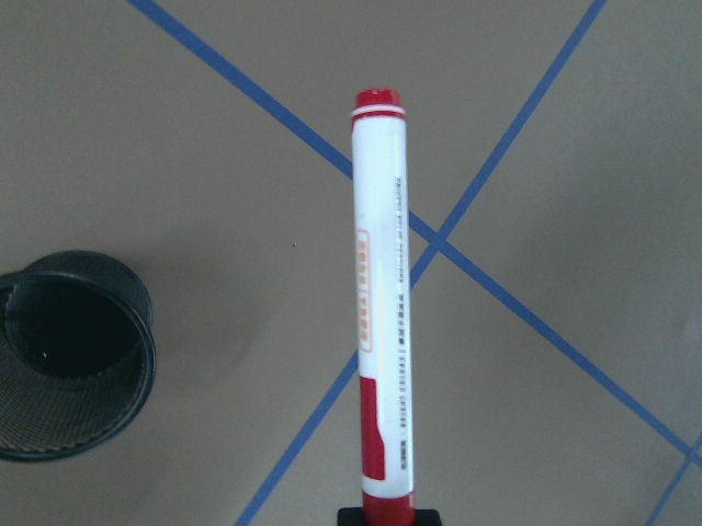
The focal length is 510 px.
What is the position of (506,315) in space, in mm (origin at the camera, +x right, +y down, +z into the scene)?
(137, 44, 450)

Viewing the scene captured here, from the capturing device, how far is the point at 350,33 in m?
0.354

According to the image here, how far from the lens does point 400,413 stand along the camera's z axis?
0.472 ft

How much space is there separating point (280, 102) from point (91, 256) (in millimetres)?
157

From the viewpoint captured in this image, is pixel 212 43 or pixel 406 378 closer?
pixel 406 378

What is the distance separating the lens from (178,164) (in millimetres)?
330

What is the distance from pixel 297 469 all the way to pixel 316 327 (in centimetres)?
12.0

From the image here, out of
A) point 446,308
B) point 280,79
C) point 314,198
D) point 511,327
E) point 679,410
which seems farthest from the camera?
point 679,410

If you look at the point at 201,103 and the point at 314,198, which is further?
the point at 314,198

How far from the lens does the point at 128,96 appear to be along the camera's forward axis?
0.313 m

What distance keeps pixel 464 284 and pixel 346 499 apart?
0.674ft

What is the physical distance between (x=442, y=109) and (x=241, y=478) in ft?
1.058

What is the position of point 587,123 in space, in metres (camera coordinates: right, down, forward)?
(0.204, -0.123, 0.440)

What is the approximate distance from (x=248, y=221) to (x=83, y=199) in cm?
10.2

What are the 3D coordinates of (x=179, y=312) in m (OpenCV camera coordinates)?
(-0.117, 0.032, 0.346)

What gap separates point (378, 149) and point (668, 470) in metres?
0.600

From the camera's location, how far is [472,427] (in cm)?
46.3

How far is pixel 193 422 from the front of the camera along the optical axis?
14.50 inches

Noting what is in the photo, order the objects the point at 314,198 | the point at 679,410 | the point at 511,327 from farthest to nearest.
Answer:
the point at 679,410 → the point at 511,327 → the point at 314,198

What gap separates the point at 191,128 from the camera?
0.329m

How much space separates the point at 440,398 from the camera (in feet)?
1.453

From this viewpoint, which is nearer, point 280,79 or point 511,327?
point 280,79

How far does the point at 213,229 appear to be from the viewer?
34.4cm
